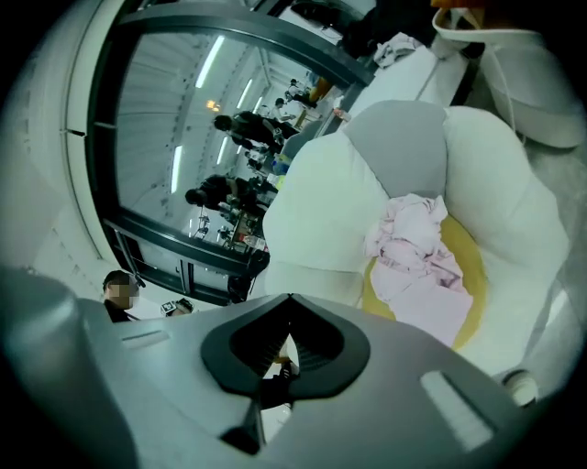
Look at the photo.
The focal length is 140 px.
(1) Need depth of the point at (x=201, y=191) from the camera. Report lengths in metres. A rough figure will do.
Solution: The depth is 1.45 metres.
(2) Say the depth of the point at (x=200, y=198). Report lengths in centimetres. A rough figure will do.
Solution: Roughly 144 centimetres from the viewpoint.
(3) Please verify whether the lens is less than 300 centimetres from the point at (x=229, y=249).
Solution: Yes.
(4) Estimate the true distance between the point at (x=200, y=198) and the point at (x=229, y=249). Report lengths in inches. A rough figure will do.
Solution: Close to 30 inches.
